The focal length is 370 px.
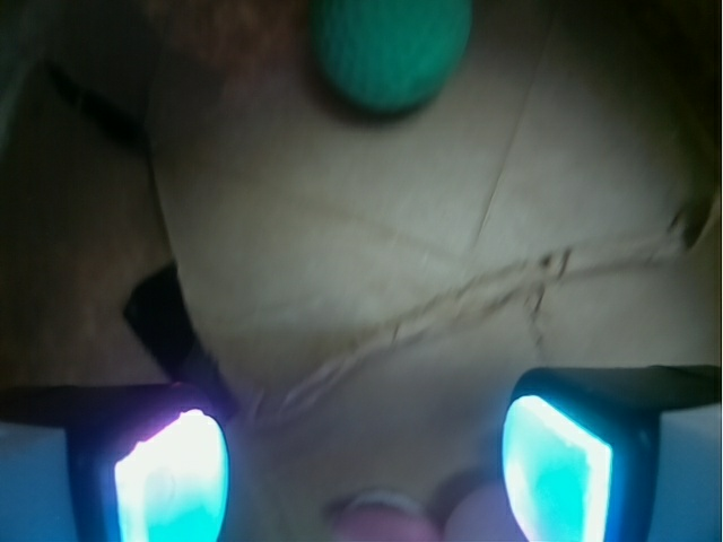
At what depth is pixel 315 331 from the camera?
0.11m

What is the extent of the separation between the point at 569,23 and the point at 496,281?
0.10m

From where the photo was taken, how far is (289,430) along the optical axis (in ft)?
0.35

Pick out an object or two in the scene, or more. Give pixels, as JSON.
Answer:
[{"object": "small round dark-green ball", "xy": [390, 52]}]

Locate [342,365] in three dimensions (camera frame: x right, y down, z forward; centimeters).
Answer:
(0.0, 2.6, 11.0)

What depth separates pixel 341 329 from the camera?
11.3cm

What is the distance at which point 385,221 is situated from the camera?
4.56 inches

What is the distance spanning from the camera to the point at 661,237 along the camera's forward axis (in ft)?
0.38

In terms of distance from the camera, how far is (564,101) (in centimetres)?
12.1

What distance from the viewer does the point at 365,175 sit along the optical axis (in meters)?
0.12

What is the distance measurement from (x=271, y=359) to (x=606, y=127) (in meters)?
0.13

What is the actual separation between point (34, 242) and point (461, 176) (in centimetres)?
15.2

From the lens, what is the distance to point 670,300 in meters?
0.11

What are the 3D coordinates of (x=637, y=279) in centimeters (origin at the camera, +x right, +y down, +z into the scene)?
(9.5, 0.1, 11.4)

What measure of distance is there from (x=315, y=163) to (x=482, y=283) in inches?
2.53
